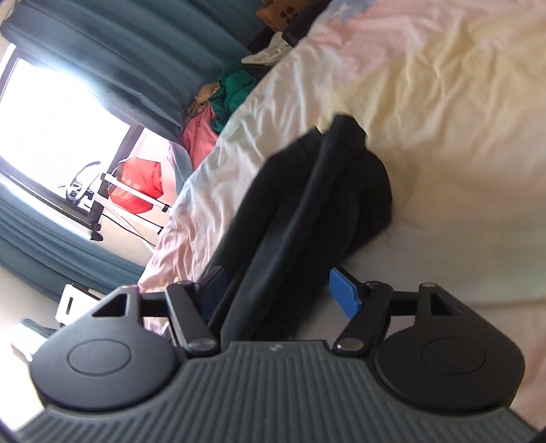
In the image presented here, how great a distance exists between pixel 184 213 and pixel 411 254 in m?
0.501

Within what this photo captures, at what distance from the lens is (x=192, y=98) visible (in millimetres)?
1445

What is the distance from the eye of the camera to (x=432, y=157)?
22.3 cm

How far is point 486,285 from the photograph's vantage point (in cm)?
12.8

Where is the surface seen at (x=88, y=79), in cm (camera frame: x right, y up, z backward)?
(-113.1, 79.2, -104.2)

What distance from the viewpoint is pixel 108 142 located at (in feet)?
5.025

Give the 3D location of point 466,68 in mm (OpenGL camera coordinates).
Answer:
(230, 178, -210)

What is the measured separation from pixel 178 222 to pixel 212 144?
741 mm

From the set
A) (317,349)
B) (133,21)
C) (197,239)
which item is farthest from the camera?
(133,21)

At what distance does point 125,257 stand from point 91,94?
1.252 m

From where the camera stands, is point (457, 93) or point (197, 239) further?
point (197, 239)

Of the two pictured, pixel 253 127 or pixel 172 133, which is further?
pixel 172 133

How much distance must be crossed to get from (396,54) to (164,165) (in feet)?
4.711

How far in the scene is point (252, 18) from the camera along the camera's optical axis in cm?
132.3

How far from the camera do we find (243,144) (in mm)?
510

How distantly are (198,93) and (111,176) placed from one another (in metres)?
0.714

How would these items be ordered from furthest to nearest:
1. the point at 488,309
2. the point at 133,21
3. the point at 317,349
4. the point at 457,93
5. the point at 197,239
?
the point at 133,21 → the point at 197,239 → the point at 457,93 → the point at 488,309 → the point at 317,349

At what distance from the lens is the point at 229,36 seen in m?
1.306

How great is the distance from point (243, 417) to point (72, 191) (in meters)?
1.324

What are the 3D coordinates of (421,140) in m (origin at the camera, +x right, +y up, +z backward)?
(0.156, 0.079, -0.240)

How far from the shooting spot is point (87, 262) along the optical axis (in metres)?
1.554

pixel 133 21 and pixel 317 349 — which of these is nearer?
pixel 317 349

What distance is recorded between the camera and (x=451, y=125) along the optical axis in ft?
0.704
